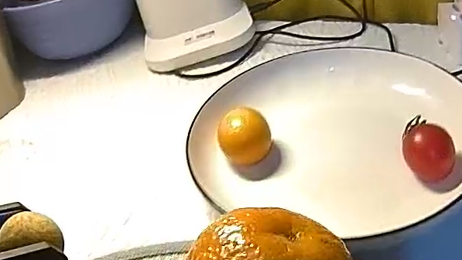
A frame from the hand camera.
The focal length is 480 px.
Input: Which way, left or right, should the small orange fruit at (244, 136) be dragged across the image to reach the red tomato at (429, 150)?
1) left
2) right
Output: 2
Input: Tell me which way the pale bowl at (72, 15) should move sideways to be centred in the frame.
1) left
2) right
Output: 2
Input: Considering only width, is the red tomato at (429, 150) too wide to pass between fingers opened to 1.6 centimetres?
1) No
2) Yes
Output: 2
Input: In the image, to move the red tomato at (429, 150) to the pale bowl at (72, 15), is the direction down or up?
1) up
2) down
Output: 1
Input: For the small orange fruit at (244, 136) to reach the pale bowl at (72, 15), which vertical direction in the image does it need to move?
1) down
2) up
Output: 2
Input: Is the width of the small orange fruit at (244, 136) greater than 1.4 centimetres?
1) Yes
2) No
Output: 1
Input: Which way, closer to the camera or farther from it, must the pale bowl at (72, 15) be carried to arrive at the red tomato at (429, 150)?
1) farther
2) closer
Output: 2
